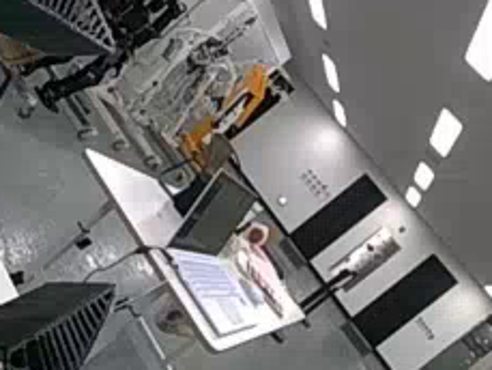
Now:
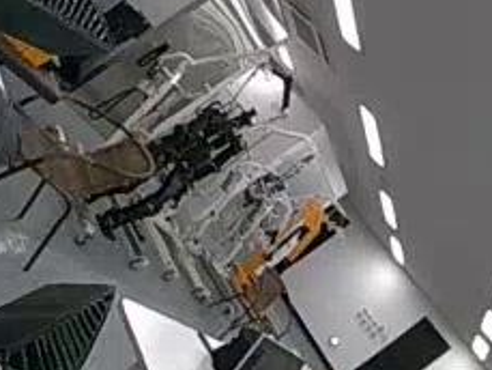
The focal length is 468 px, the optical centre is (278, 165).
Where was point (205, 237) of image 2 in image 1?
[150, 108]
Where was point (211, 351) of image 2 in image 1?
[172, 196]
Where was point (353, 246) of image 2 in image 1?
[298, 111]
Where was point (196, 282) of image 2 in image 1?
[147, 151]
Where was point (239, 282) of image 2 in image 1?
[189, 149]
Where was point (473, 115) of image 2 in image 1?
out of view
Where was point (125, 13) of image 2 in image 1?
out of view
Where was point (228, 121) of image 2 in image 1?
out of view
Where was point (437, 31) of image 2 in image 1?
out of view
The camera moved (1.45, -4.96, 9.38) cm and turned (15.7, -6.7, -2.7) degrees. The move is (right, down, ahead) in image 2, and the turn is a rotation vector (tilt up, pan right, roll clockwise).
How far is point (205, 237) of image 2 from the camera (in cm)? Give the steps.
Match in image 1: (150, 108)
Lens distortion: small
With the camera's turn undone = (150, 108) rotated by (-15.7, 6.7, 2.7) degrees = (207, 232)
Shift in y = 232 − 237 = -5 px, too small to triangulate
Depth ≈ 545.1 cm
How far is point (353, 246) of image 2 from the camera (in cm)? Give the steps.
Match in image 1: (298, 111)
Lens distortion: small
With the camera's turn undone = (298, 111) rotated by (-15.7, 6.7, 2.7) degrees = (353, 243)
Shift in y = 243 − 246 = -3 px, too small to triangulate
Depth ≈ 789.4 cm
